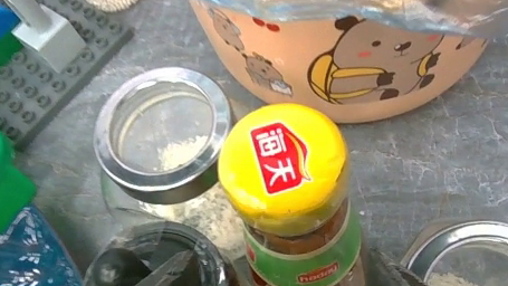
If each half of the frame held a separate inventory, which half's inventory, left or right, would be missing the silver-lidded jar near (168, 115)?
Right
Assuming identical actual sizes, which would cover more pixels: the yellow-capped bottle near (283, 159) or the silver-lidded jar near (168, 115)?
The yellow-capped bottle
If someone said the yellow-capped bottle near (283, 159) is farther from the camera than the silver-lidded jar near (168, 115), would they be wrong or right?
Wrong
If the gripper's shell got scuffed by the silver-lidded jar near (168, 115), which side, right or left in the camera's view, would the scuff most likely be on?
Left
